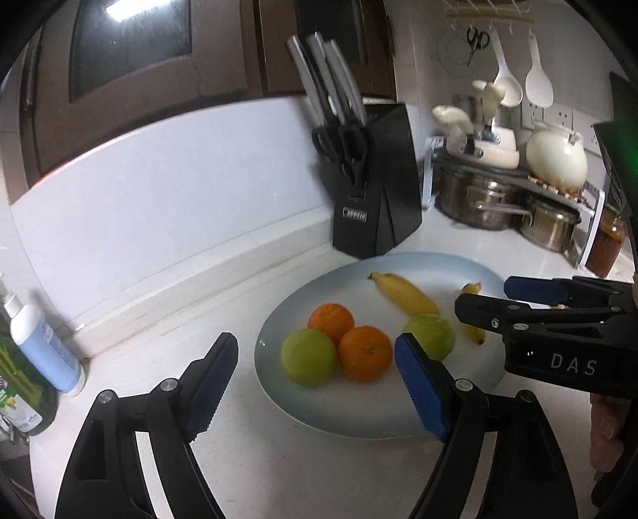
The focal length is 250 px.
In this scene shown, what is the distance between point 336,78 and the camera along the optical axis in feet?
0.68

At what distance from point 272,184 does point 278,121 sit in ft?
0.31

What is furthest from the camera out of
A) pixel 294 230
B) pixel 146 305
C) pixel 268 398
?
pixel 294 230

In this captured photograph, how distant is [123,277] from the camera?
25.0 centimetres

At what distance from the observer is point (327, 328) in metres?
0.22

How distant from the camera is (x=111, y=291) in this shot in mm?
244

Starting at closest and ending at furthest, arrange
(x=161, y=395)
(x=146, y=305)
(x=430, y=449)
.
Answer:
1. (x=161, y=395)
2. (x=430, y=449)
3. (x=146, y=305)

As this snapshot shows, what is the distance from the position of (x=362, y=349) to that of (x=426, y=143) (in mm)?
441

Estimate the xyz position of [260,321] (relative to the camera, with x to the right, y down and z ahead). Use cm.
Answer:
(-6.5, 6.0, 28.3)

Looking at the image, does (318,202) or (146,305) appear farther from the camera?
(318,202)

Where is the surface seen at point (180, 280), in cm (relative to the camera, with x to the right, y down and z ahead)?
(-18.3, 1.2, 29.4)

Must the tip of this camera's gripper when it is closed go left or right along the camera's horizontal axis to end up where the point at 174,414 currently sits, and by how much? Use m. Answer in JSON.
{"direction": "left", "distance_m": 0.044}

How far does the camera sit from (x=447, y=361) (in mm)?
200

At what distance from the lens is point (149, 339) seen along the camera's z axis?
0.27 m

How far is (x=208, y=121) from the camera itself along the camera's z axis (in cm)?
23.9

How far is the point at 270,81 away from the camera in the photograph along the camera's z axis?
310 mm

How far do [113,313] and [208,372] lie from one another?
29.0 centimetres

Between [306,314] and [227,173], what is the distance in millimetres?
205

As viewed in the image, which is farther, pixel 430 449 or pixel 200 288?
pixel 200 288

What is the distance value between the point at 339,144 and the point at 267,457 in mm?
338

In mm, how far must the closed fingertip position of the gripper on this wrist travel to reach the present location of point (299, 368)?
64

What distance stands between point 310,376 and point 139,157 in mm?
294

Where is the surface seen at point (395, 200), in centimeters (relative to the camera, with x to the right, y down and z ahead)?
(11.6, -10.4, 33.4)

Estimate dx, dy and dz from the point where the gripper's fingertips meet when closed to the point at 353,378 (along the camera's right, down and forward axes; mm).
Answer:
(32, 54, 57)

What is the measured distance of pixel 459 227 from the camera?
43.7cm

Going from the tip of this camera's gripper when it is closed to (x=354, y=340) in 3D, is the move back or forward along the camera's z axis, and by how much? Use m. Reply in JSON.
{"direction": "forward", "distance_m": 0.060}
